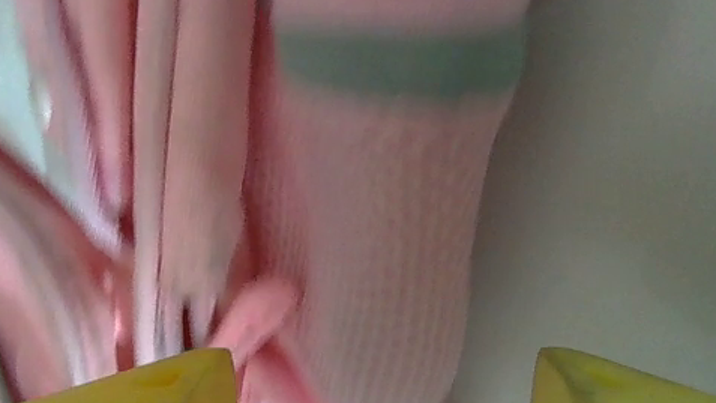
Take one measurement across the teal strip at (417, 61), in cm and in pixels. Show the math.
Actual size ≈ 3.5 cm
Edge pixels: (283, 65), (525, 59)
Apparent size = sqrt((525 - 283)^2 + (65 - 59)^2) = 242 px
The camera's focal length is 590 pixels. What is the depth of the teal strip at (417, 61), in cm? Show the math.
Depth = focal length * actual size / apparent size = 590 * 3.5 / 242 = 8.5 cm
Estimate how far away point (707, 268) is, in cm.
9.6
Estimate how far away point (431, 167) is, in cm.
8.6
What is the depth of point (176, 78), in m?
0.107
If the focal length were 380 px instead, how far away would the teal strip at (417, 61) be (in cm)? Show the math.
Depth = focal length * actual size / apparent size = 380 * 3.5 / 242 = 5.5 cm
